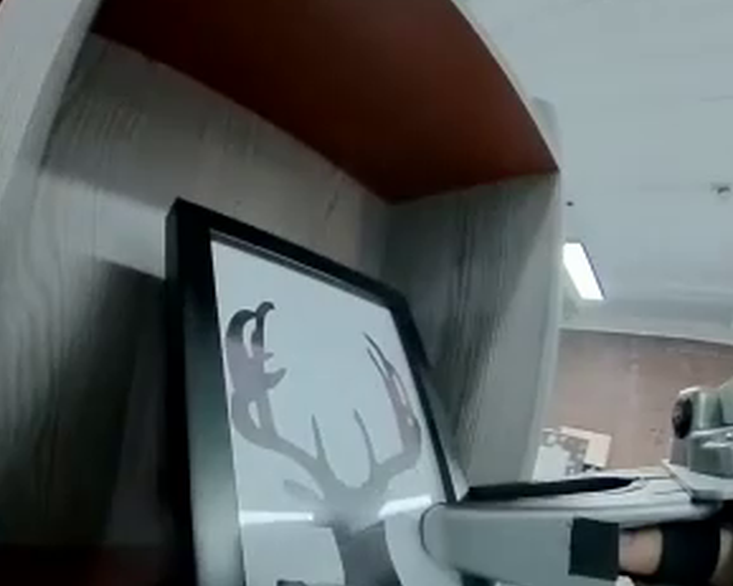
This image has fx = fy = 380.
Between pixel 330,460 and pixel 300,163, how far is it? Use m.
Measured point to point, pixel 300,163 and pixel 330,460 are 0.204 m apart.
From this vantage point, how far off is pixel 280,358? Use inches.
The estimated depth of pixel 280,358 from the camera is 5.1 in.
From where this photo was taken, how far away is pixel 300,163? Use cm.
In camera coordinates, pixel 300,163 has a depth of 26.4 cm.
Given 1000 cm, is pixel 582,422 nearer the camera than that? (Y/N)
Y
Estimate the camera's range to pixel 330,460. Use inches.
The range from the camera to pixel 330,460 is 4.9 in.
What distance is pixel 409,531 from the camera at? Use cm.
The camera sees pixel 409,531 at a depth of 13.2 cm.
